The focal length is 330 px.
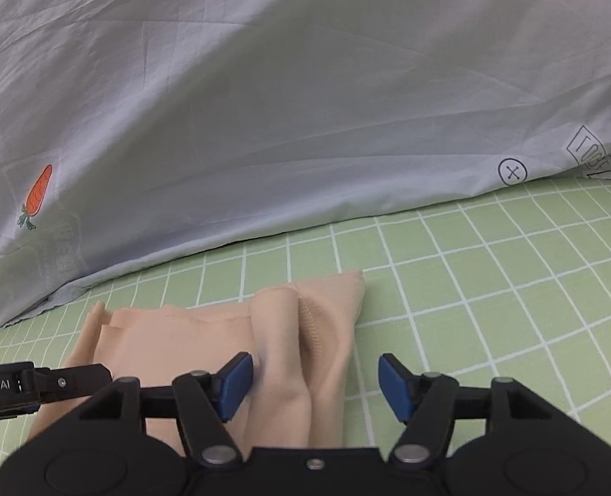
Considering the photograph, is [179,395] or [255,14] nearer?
[179,395]

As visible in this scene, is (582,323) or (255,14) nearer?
(582,323)

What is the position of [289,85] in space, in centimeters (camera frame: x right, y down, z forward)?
(-1.3, -12.4, 22.8)

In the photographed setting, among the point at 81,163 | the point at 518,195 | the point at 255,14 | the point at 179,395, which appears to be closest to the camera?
the point at 179,395

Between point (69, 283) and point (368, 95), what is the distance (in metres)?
0.36

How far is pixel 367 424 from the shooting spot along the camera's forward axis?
148mm

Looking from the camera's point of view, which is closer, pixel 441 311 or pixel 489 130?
pixel 441 311

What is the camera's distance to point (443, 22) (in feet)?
0.63

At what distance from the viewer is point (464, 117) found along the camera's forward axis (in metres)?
0.24

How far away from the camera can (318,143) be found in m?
0.26

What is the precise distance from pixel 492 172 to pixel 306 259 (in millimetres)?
180

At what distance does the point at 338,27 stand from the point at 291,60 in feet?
0.14

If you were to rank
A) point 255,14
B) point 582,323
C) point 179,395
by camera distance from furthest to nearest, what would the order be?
point 255,14
point 582,323
point 179,395

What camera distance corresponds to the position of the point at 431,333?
181mm

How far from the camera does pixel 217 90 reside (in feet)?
0.72

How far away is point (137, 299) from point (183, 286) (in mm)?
52

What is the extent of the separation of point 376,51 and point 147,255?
271mm

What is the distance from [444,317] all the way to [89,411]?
0.619 feet

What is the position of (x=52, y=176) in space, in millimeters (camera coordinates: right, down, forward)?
(-229, -71, 228)

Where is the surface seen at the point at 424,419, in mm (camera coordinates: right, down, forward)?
(27, 38, 63)

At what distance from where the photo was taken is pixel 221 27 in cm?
18.7

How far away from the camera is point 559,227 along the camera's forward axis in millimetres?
215

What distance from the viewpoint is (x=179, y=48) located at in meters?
0.19
